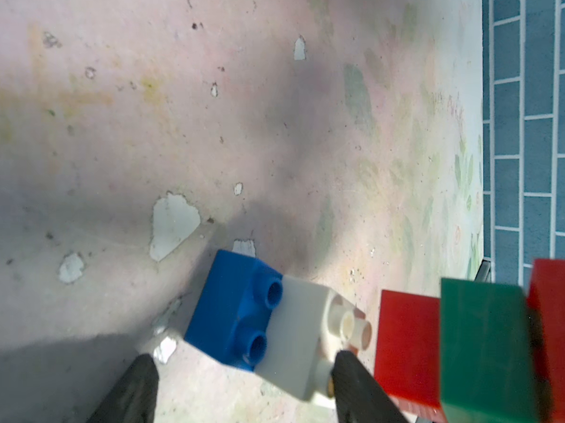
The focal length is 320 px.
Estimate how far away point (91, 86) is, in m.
0.080
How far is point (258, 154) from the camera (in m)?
0.125
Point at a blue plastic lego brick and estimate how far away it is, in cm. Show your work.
Pixel: (241, 291)
Edges: (200, 296), (268, 322)
Apparent size = sqrt((268 - 200)**2 + (322 - 296)**2) = 73 px
Real size ~ 2.3 cm
Distance from the camera = focal length * real size / apparent size = 320 * 2.3 / 73 = 10.1 cm
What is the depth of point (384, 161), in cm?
21.7
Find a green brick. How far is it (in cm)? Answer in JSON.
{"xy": [488, 383], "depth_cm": 8.9}
